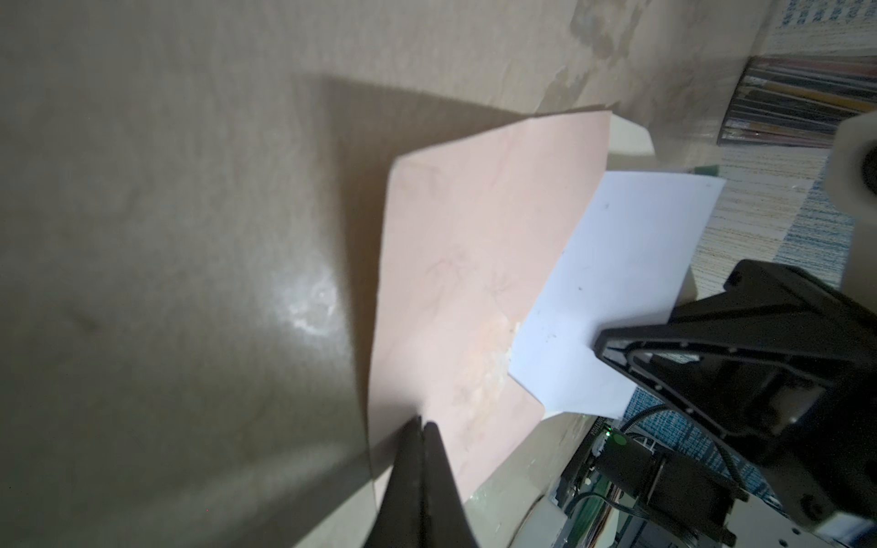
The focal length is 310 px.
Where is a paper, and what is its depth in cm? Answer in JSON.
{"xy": [616, 278], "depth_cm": 13.6}
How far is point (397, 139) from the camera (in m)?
0.06
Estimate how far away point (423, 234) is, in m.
0.07
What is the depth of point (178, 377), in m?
0.04
